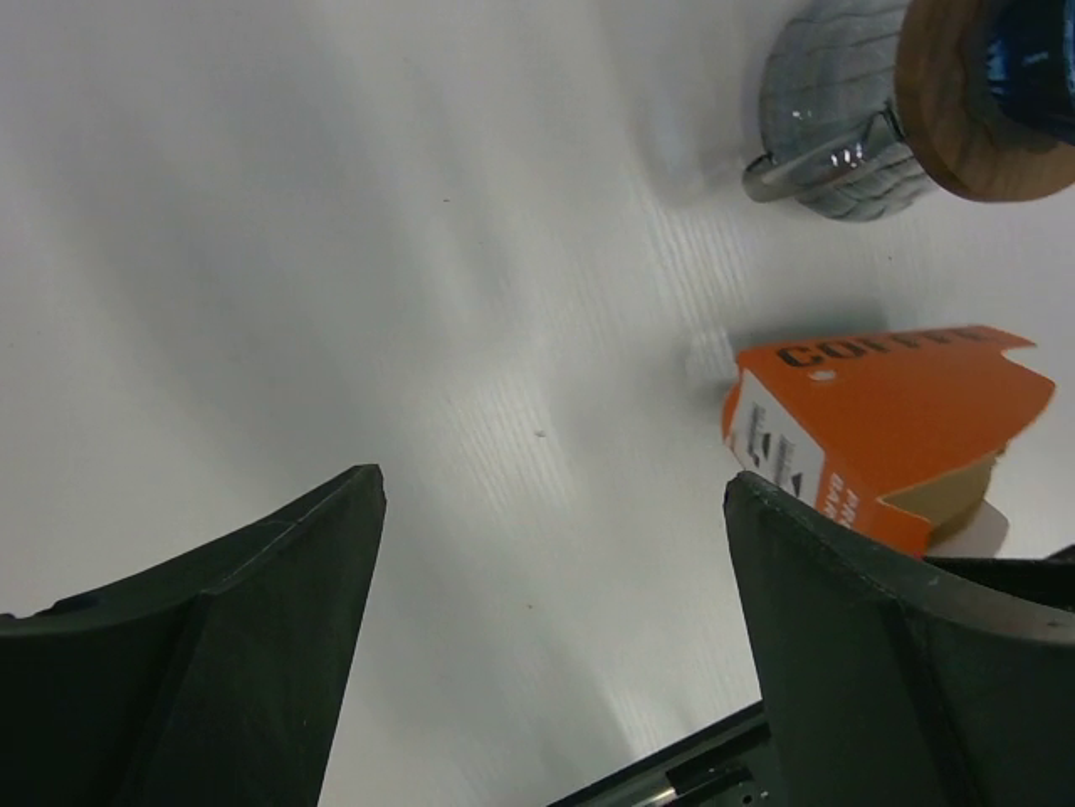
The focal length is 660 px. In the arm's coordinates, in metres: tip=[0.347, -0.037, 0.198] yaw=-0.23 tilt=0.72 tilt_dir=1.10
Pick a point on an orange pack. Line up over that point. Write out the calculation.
Orange pack: pixel (886, 429)
Where the gripper would land: (480, 380)
Offset right in the picture ~ 0.143 m
Offset up in the picture ~ -0.008 m
Picture right, in the arm's axes = (cos(yaw), sin(yaw)) = (cos(-0.23), sin(-0.23)) = (0.974, -0.228)
Picture up, in the arm's axes = (-sin(yaw), cos(yaw)) = (0.228, 0.974)
Move = offset right * picture right + offset up * picture up = 0.143 * (0.974, -0.228) + (-0.008) * (0.228, 0.974) = (0.137, -0.040) m
Goal = tip + move = (0.347, -0.037) + (0.137, -0.040) = (0.484, -0.077) m
Length of the move = sqrt(0.137**2 + (-0.040)**2) = 0.143 m
Lined up to begin with (within 0.02 m)? 0.143 >= 0.02, so no
